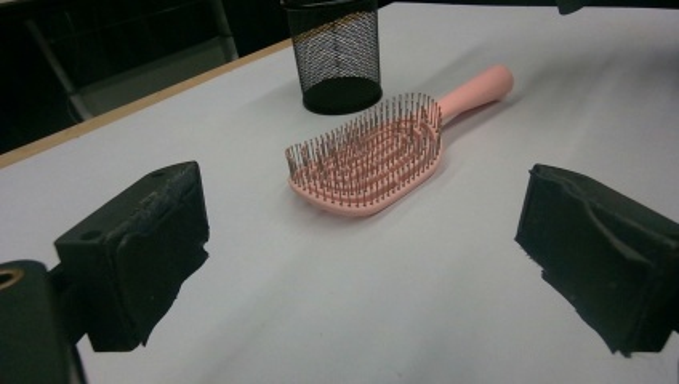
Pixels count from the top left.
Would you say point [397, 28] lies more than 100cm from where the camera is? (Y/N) N
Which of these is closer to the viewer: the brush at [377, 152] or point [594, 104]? Should be the brush at [377, 152].
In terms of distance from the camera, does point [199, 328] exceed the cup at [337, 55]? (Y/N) N
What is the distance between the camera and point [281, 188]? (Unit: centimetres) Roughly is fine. Its depth is about 25cm.
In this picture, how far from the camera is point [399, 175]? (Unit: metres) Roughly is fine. Depth: 0.23m.
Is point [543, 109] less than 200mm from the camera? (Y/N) N
